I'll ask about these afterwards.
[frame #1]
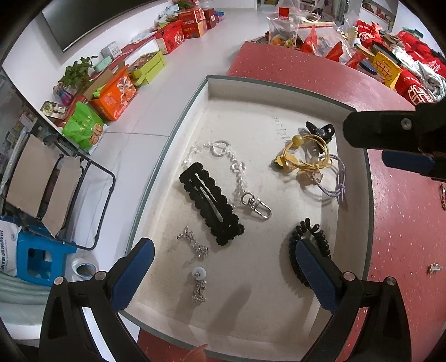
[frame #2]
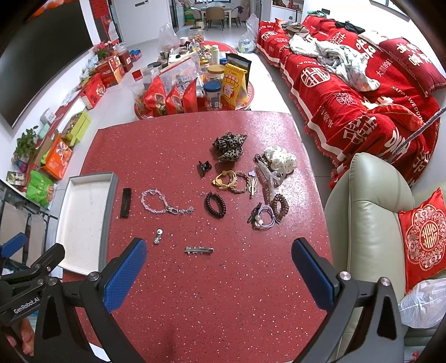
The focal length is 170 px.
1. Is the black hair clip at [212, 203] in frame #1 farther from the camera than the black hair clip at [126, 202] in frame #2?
No
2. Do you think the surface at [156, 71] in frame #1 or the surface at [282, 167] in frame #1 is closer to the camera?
The surface at [282, 167] in frame #1
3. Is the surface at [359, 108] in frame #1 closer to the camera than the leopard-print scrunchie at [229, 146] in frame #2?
Yes
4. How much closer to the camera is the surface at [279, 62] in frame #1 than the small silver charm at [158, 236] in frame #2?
11.4 cm
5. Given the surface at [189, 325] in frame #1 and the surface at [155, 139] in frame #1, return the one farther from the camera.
The surface at [155, 139] in frame #1
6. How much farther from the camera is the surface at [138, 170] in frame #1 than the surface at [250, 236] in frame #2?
48.5 cm
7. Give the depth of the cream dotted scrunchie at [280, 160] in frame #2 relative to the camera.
41.7 cm
